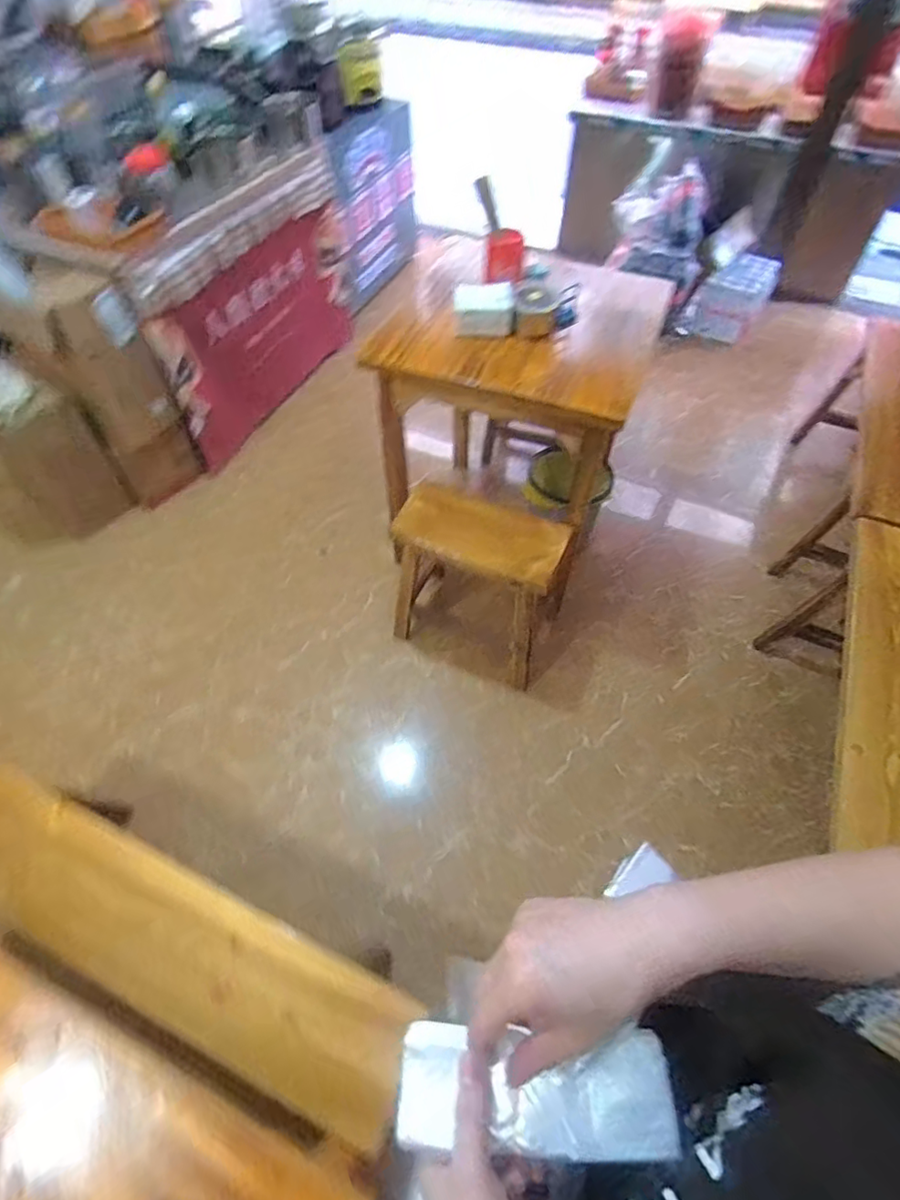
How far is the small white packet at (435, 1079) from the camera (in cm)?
32.5
